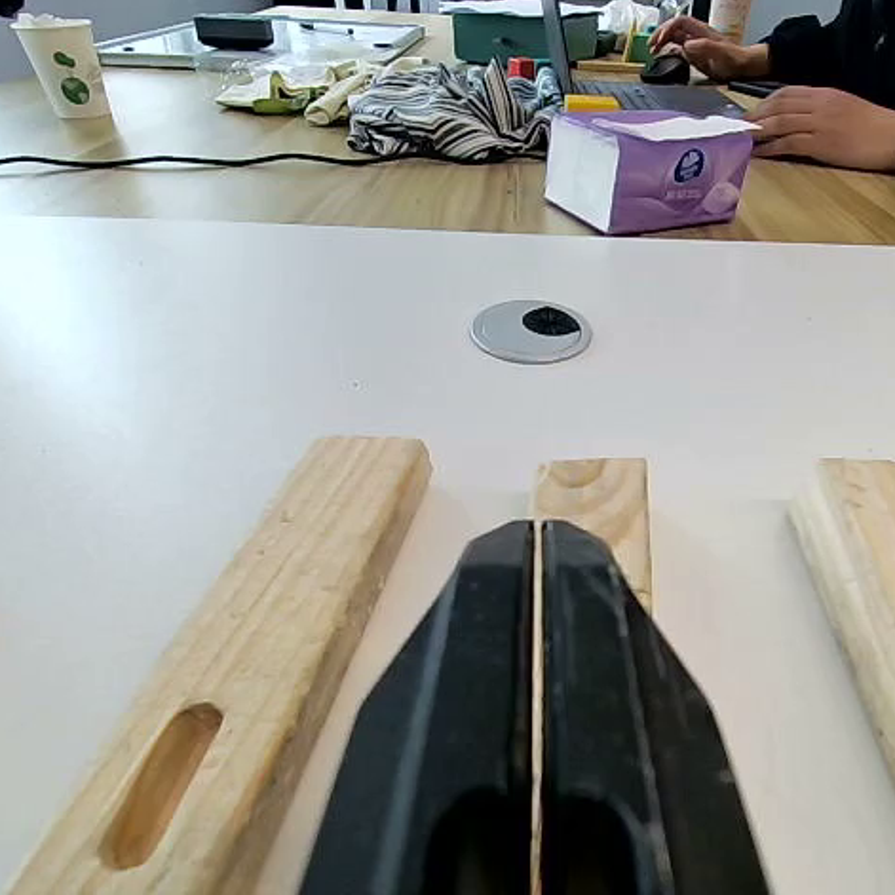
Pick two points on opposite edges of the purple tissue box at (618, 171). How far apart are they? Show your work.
True size ≈ 15.2 cm
Endpoints: (548, 171), (745, 171)
Apparent size = 745 - 548 = 197 px
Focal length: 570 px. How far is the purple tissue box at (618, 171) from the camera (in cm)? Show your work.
Depth = focal length * true size / apparent size = 570 * 15.2 / 197 = 44.0 cm
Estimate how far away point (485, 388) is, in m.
0.249
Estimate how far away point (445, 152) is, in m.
0.554
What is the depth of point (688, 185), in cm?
43.1
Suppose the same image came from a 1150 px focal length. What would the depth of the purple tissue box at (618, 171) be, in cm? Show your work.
Depth = focal length * true size / apparent size = 1150 * 15.2 / 197 = 88.7 cm
